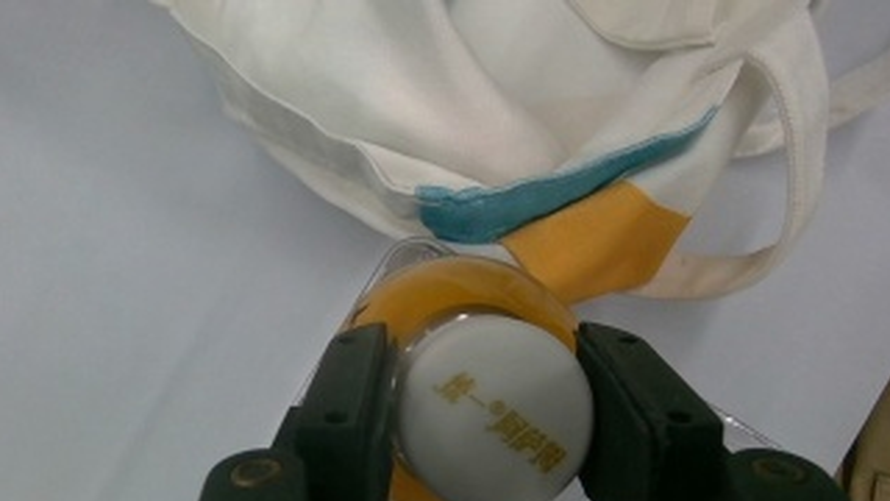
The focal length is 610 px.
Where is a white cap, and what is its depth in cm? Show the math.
Pixel: (496, 399)
Edge pixels: (399, 416), (591, 416)
Span in the image = 591 - 399 = 192 px
Real span ~ 2.9 cm
Depth = focal length * real span / span in the image = 610 * 2.9 / 192 = 9.2 cm
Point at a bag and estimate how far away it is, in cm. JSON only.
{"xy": [521, 129], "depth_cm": 19.4}
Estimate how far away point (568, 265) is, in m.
0.179
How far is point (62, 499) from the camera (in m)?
0.248
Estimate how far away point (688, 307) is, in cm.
26.5
